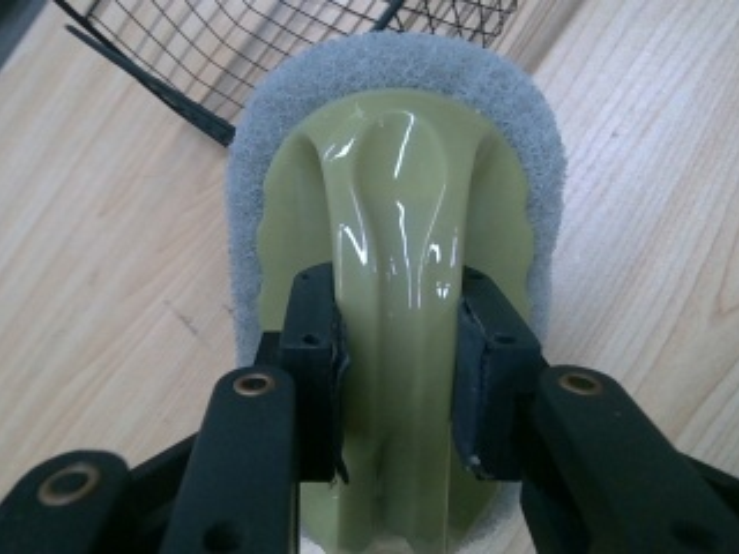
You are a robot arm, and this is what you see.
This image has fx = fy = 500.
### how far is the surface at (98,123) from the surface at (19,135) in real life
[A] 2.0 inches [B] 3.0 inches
[B]

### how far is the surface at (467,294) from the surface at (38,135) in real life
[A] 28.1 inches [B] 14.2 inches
[B]

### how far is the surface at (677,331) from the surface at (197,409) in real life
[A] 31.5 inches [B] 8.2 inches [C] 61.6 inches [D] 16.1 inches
[B]

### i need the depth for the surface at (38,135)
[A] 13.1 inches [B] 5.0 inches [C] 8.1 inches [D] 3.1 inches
[A]

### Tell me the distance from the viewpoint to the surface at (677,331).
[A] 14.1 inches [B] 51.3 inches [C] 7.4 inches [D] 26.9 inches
[C]

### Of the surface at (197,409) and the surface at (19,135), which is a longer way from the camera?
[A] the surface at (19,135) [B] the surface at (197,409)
[A]

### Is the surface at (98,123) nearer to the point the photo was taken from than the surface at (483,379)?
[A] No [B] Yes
[A]

